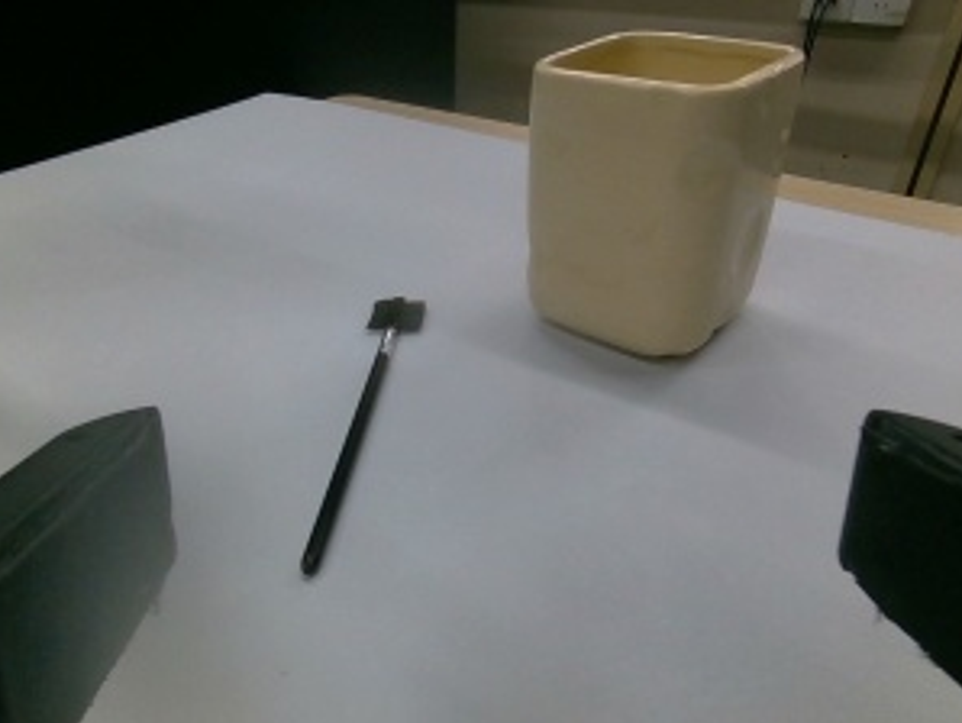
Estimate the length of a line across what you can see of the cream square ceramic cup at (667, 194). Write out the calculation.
Real span ≈ 9.5 cm
Edge pixels: (532, 179), (772, 206)
Span in pixels = √((772 - 532)² + (206 - 179)²) = 242 px
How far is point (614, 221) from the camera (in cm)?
26.1
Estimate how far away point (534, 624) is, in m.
0.194
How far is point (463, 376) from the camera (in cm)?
29.0
